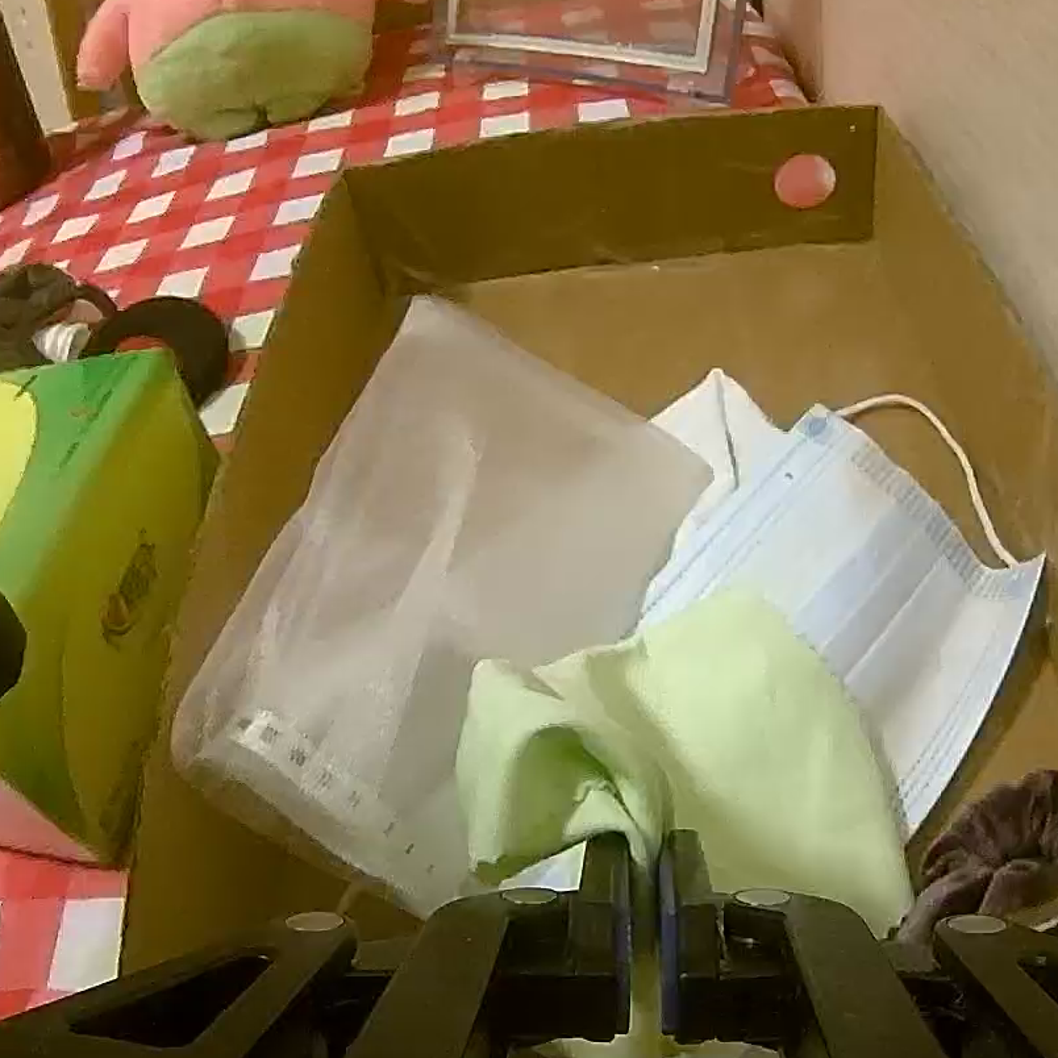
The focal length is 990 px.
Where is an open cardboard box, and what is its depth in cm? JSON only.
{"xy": [595, 195], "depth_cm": 36.4}
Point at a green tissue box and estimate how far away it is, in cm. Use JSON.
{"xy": [42, 524], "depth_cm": 21.4}
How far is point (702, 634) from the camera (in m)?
0.237
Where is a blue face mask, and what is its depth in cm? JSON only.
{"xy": [898, 577], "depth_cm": 25.2}
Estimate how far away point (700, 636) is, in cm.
23.6
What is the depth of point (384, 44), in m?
0.606
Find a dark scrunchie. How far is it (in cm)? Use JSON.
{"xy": [1042, 853], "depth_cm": 19.1}
